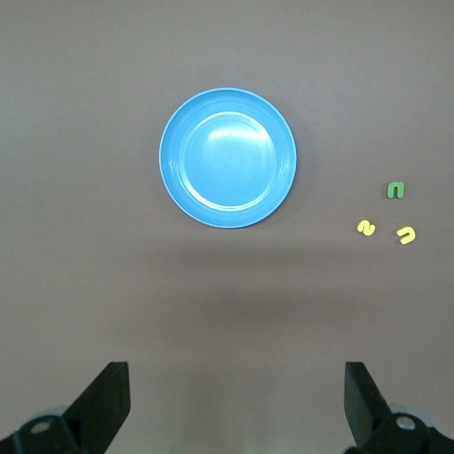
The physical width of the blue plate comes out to 19.5 cm.
